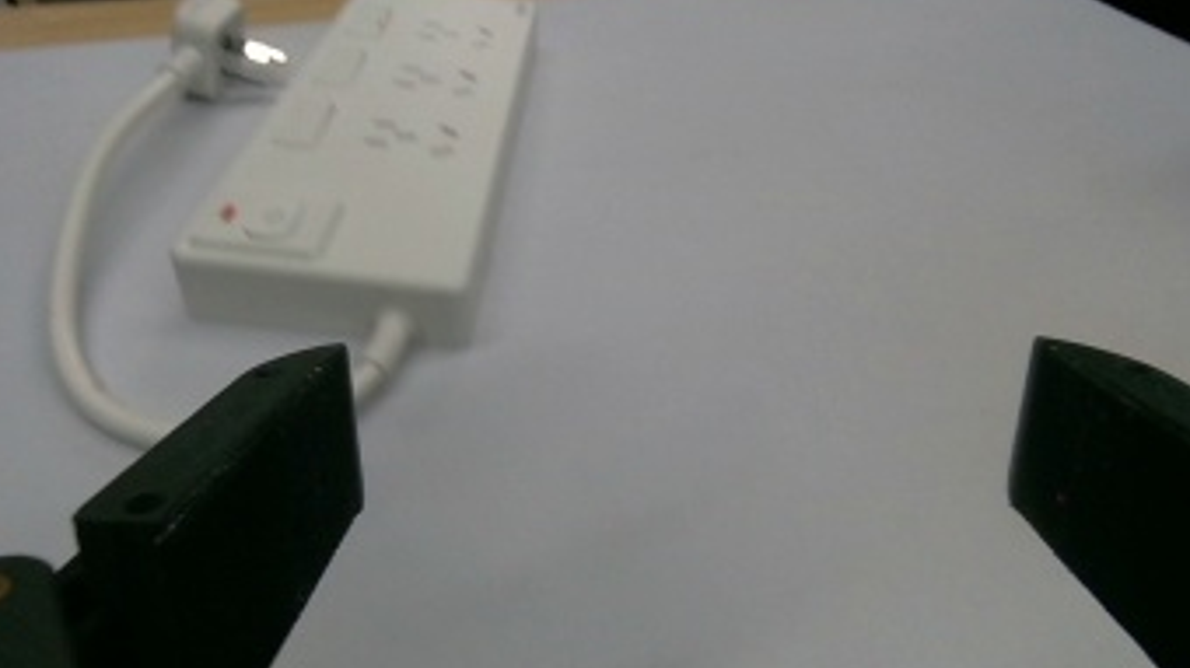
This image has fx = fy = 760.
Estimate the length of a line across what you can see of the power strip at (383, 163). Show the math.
Actual size ~ 8.5 cm
Endpoints: (258, 136), (498, 188)
Size in pixels = sqrt((498 - 258)**2 + (188 - 136)**2) = 246 px
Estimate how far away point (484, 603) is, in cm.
18.1
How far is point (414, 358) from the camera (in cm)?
23.3
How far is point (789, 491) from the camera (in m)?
0.21
